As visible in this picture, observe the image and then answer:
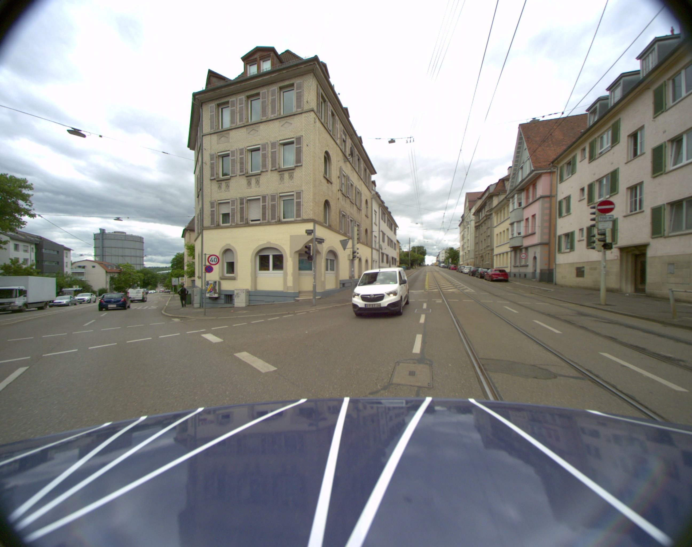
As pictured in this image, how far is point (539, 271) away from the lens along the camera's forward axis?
24237mm

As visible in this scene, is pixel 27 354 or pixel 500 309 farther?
pixel 500 309

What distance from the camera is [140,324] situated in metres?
11.7

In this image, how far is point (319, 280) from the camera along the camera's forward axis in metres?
14.6

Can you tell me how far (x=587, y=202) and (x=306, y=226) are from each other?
19.4m

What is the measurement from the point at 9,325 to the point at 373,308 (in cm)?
1936

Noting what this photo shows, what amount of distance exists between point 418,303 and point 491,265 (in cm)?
3764

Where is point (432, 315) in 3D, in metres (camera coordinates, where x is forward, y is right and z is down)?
(9.76, 3.43, 1.57)

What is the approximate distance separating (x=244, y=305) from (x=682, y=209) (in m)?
21.9

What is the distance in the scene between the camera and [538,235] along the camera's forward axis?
2458cm

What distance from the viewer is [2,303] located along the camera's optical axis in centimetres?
2122

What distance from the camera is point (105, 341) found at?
767cm

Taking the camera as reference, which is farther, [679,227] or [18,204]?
[18,204]

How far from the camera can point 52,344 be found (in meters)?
7.57

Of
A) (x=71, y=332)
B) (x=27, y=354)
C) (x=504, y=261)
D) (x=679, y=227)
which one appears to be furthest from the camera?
(x=504, y=261)

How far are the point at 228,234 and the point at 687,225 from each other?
22.7 m

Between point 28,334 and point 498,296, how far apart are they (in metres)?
23.2

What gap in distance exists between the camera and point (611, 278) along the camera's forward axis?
1457 cm

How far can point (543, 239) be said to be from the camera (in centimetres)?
2370

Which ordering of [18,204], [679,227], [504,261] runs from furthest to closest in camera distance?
[504,261] > [18,204] > [679,227]

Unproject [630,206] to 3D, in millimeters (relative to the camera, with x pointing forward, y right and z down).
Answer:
(13467, 15679, -3837)

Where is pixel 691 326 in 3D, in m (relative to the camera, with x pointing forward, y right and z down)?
(7.22, 10.20, 1.49)

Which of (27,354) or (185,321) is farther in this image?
(185,321)
